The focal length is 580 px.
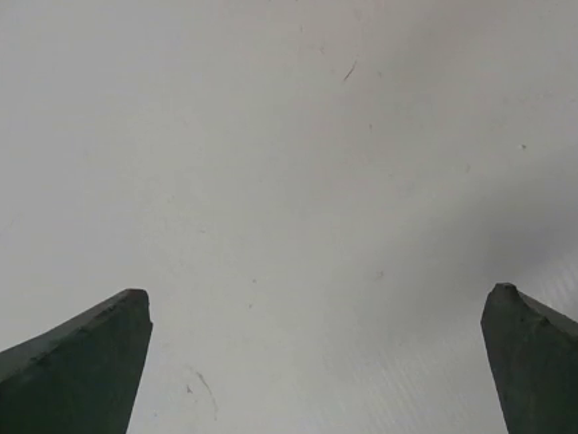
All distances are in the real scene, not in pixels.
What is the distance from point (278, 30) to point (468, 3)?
12.4cm

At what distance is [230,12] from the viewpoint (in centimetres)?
39.4

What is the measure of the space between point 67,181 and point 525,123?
0.367 m

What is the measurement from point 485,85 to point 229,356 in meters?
0.237

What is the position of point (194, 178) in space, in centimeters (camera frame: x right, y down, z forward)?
(-6.6, -2.6, 40.9)

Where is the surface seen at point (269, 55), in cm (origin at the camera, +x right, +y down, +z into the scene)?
(-1.2, -10.5, 37.5)

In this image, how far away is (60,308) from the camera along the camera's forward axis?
0.489 m

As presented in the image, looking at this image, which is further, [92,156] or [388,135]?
[92,156]

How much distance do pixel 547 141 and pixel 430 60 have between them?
0.260 feet

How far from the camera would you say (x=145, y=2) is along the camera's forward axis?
441mm

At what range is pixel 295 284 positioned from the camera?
35.9 centimetres

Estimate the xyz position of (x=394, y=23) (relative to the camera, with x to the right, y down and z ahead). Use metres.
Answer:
(0.061, -0.111, 0.328)

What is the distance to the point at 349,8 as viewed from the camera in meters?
0.343

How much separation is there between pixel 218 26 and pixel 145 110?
0.088 meters

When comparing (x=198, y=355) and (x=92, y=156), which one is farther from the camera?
(x=92, y=156)

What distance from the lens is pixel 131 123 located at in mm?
446

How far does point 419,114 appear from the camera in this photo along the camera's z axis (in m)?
0.318

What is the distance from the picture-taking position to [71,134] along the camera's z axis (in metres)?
0.486

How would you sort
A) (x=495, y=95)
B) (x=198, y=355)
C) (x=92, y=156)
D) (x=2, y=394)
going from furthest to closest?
(x=92, y=156), (x=198, y=355), (x=495, y=95), (x=2, y=394)

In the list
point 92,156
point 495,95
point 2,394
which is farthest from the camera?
point 92,156

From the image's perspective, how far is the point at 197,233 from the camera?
1.331 feet

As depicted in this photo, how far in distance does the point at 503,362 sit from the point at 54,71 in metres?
0.476

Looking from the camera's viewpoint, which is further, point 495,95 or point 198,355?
point 198,355
